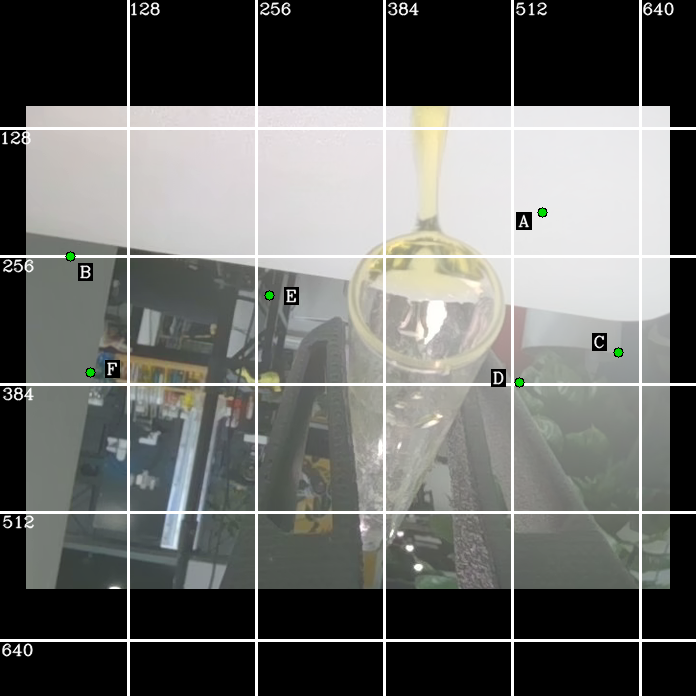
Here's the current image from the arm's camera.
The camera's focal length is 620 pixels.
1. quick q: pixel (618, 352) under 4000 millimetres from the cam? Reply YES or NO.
YES
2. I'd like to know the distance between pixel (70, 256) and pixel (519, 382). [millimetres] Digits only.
1944
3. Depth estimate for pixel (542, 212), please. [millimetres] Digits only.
307
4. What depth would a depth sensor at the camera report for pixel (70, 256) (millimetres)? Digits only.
817
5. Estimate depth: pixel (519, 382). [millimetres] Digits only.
2438
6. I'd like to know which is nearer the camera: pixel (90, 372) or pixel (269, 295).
pixel (90, 372)
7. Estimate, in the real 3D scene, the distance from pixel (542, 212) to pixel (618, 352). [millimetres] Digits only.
2157
